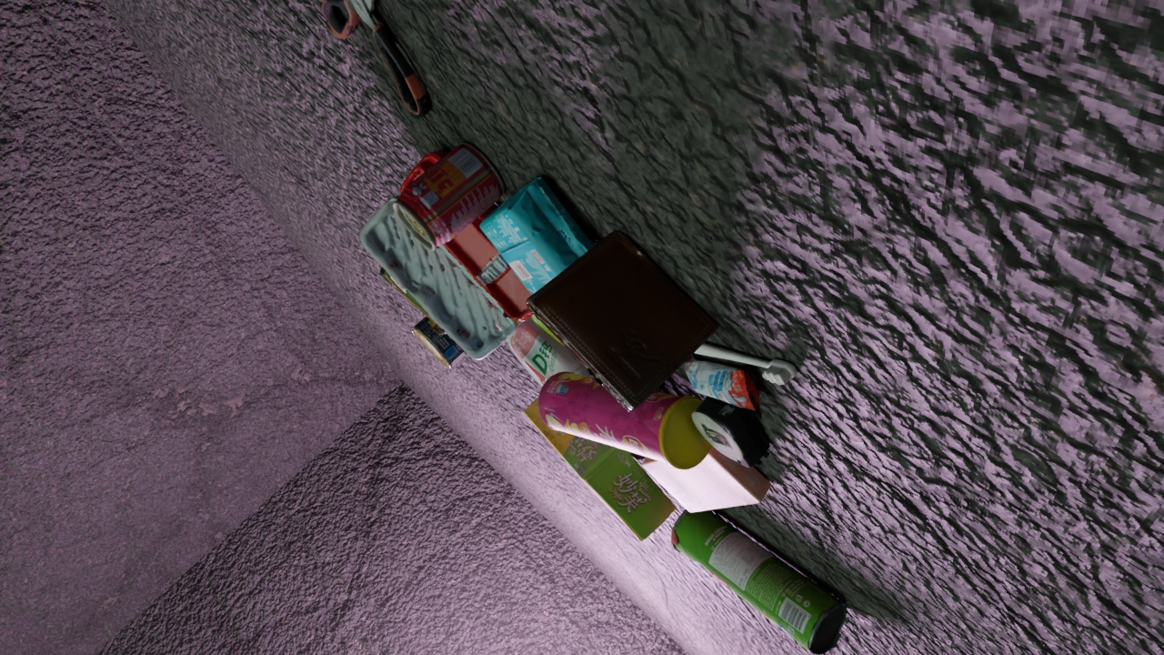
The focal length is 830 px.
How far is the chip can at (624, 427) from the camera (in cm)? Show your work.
Edge pixels: (539, 393), (710, 446)
Actual size parallel to the image plane ≈ 19.0 cm
Size in pixels = √((710 - 539)² + (446 - 393)²) = 179 px
Distance from the camera = focal length · actual size / size in pixels = 830 · 19.0 / 179 = 88.1 cm
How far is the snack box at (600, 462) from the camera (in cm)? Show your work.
Edge pixels: (535, 401), (658, 527)
Actual size parallel to the image plane ≈ 24.6 cm
Size in pixels = √((658 - 535)² + (527 - 401)²) = 176 px
Distance from the camera = focal length · actual size / size in pixels = 830 · 24.6 / 176 = 116.0 cm
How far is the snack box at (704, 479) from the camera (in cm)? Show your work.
Edge pixels: (638, 461), (769, 487)
Actual size parallel to the image plane ≈ 14.5 cm
Size in pixels = √((769 - 638)² + (487 - 461)²) = 134 px
Distance from the camera = focal length · actual size / size in pixels = 830 · 14.5 / 134 = 89.8 cm
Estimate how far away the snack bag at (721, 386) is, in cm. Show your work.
Edge pixels: (682, 369), (758, 392)
Actual size parallel to the image plane ≈ 6.8 cm
Size in pixels = √((758 - 682)² + (392 - 369)²) = 79 px
Distance from the camera = focal length · actual size / size in pixels = 830 · 6.8 / 79 = 71.4 cm
